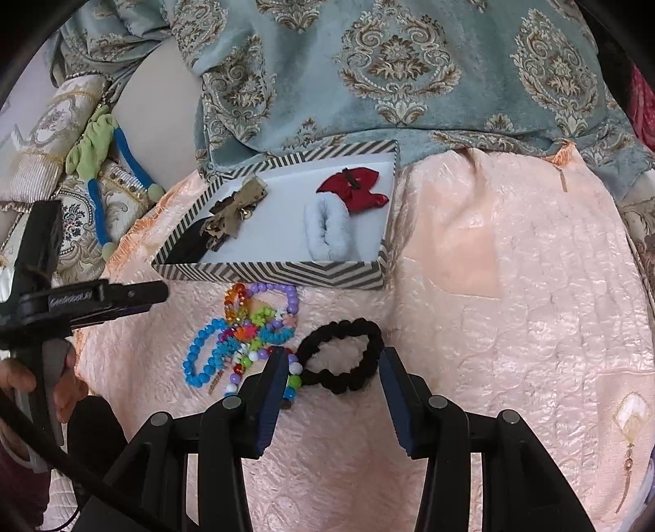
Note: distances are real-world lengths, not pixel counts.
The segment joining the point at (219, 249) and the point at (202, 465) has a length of 318 millimetres.
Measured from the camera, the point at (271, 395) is 88 millimetres away.
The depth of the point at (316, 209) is 222 millimetres.
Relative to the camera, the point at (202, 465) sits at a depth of 47 millimetres.
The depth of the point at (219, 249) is 323 millimetres.
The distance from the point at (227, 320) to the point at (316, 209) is 138 millimetres.
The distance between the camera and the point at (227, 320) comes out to 236 millimetres.
